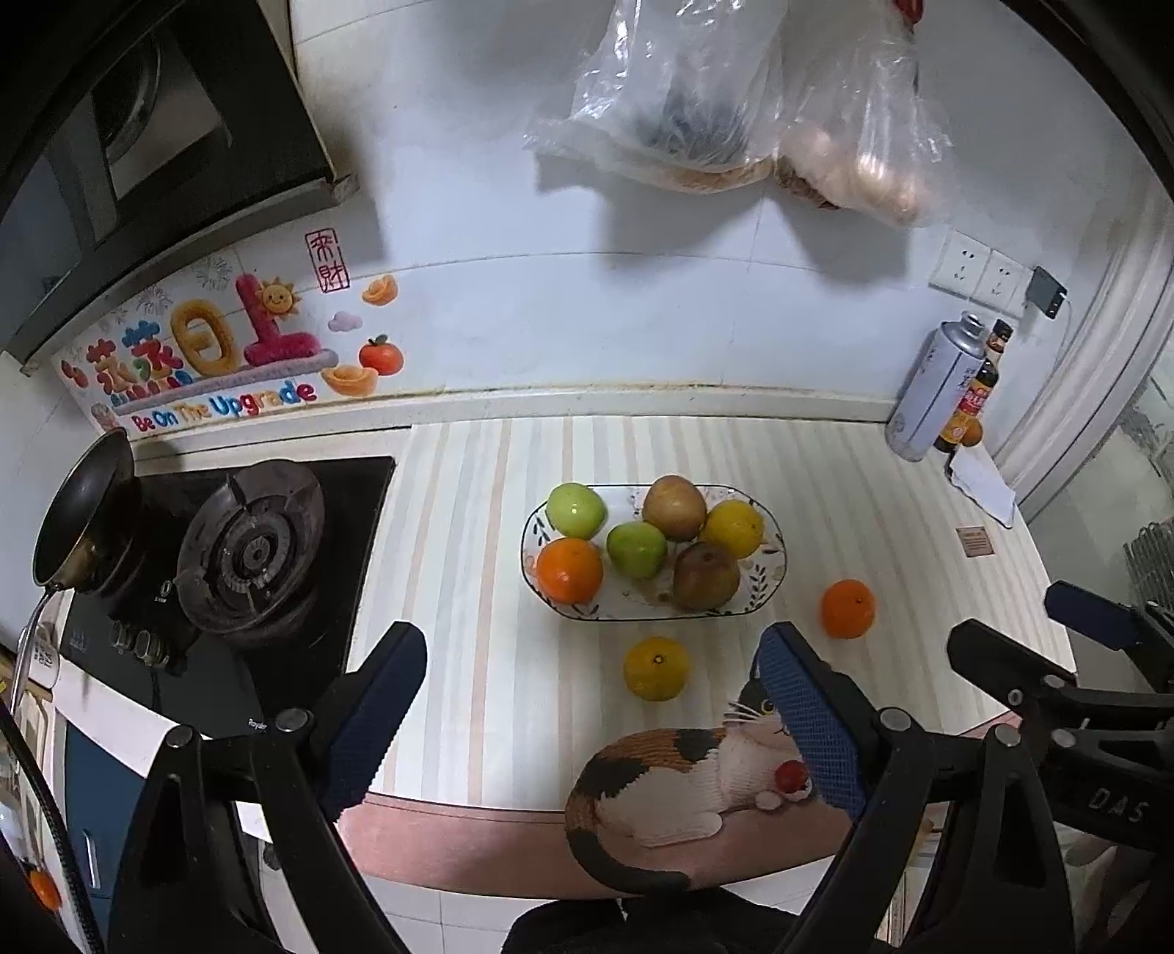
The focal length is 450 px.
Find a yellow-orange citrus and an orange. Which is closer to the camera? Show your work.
Yellow-orange citrus: pixel (654, 668), depth ≈ 35.3 cm
Orange: pixel (847, 607), depth ≈ 39.1 cm
Comparison: 35.3 < 39.1
Closer to the camera: yellow-orange citrus
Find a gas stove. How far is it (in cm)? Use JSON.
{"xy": [250, 558], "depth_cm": 44.3}
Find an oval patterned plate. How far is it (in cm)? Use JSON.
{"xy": [766, 583], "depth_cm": 43.6}
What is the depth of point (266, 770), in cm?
5.2
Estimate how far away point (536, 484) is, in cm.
53.4
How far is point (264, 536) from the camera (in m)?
0.460
